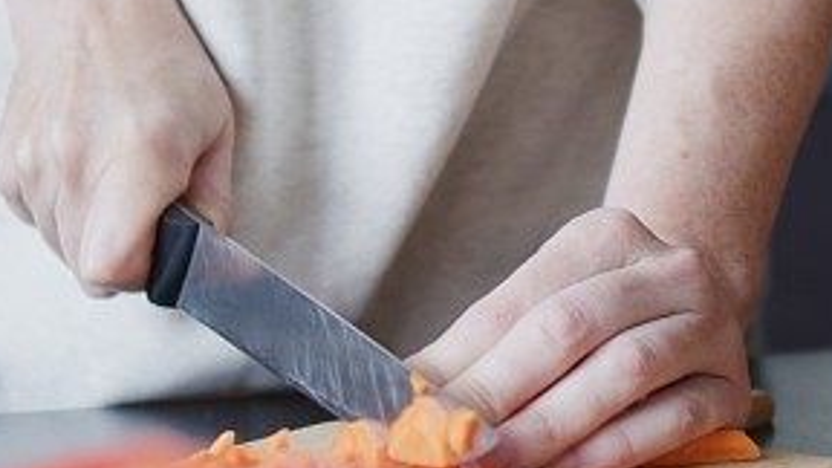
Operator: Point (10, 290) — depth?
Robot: 116.8 cm
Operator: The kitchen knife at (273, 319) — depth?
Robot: 101.0 cm
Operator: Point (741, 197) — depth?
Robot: 109.4 cm
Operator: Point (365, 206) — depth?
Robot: 115.4 cm
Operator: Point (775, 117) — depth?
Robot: 111.3 cm
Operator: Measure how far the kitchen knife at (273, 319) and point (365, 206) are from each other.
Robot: 15.0 cm
